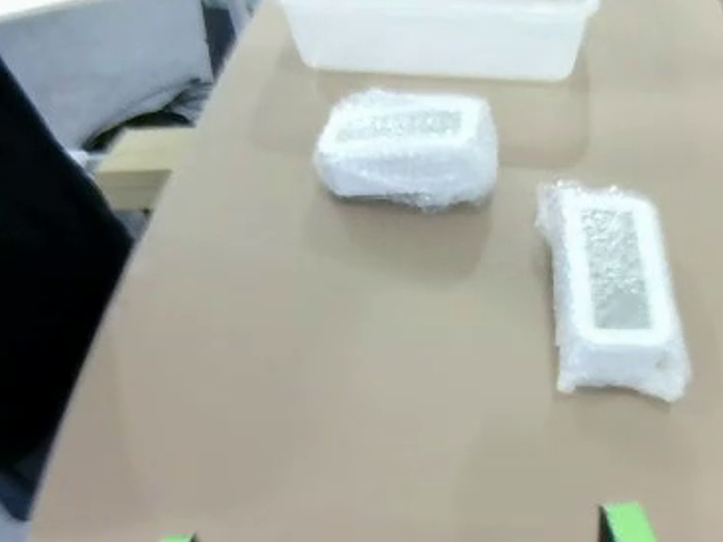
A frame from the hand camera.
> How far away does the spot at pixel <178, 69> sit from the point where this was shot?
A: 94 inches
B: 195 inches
A: 94 inches
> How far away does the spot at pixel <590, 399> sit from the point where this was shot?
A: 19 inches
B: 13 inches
A: 19 inches
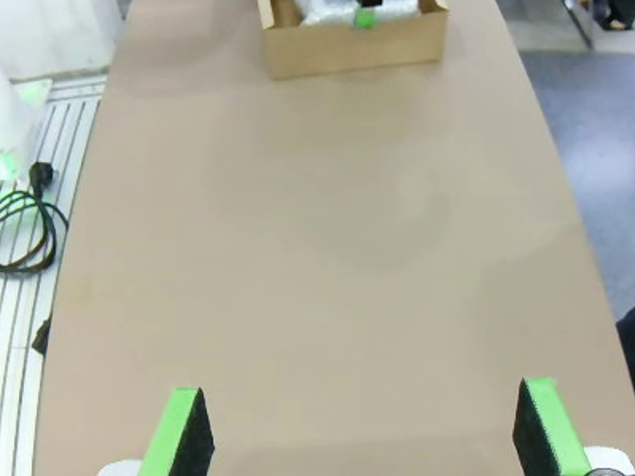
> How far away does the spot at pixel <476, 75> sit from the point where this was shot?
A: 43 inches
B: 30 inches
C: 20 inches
B: 30 inches
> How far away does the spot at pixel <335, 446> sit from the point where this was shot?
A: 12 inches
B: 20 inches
B: 20 inches
